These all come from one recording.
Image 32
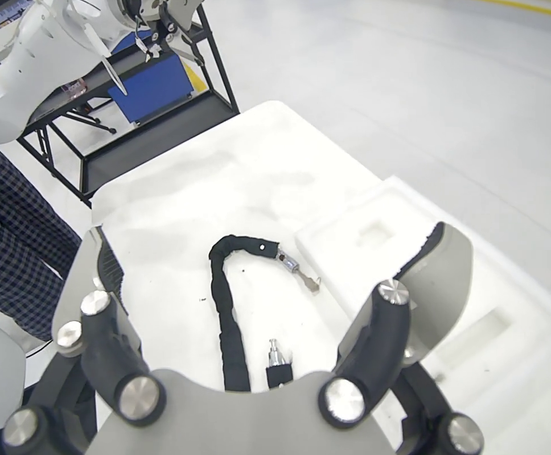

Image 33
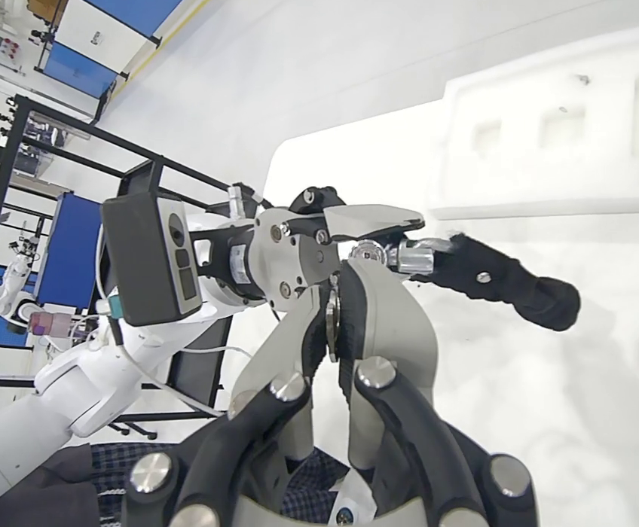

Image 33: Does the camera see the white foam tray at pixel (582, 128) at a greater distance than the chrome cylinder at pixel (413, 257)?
Yes

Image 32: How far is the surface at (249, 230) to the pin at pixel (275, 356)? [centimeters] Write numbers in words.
Twenty-three centimetres

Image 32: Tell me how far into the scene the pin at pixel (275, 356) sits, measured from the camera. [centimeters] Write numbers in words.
Thirty-eight centimetres

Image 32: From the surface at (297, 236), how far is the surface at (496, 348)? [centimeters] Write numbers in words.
Twenty-eight centimetres

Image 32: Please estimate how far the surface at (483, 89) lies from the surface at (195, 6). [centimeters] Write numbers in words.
One hundred seventy-eight centimetres

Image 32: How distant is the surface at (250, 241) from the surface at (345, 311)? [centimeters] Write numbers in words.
Twenty centimetres

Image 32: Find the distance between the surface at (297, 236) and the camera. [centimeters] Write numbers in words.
Forty-five centimetres

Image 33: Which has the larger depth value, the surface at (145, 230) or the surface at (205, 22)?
The surface at (205, 22)

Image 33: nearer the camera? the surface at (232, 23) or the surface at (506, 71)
The surface at (506, 71)

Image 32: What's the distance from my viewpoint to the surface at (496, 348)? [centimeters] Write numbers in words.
Thirty-two centimetres

